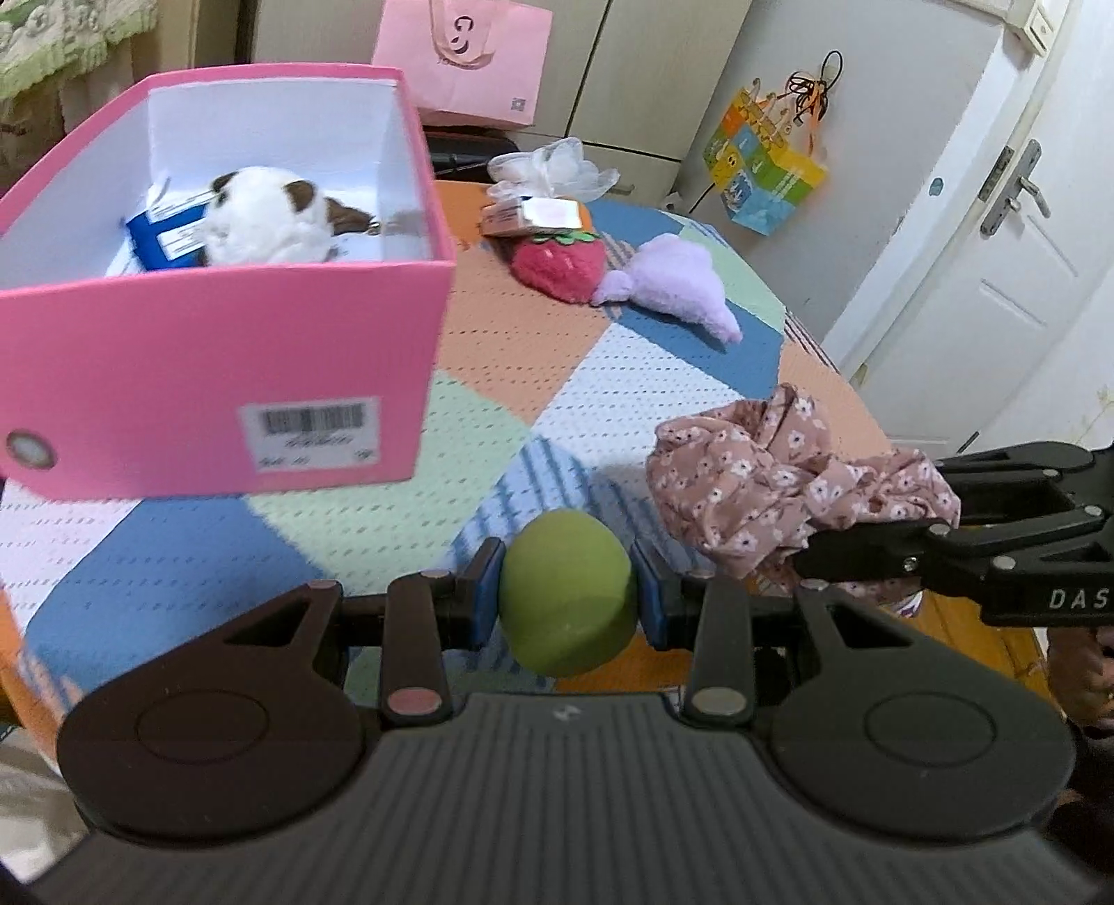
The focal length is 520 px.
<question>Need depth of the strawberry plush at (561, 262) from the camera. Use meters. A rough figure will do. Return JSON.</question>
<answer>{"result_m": 0.33}</answer>
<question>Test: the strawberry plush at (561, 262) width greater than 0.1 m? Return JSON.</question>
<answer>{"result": false}</answer>
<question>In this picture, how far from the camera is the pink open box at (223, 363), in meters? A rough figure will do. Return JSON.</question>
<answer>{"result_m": 0.14}</answer>
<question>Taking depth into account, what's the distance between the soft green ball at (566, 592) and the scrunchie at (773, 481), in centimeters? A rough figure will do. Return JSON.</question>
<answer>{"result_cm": 7}</answer>
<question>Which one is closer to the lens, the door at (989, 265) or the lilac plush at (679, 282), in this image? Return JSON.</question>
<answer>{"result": "lilac plush"}</answer>
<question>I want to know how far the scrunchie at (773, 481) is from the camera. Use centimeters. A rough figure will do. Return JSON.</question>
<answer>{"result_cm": 15}</answer>
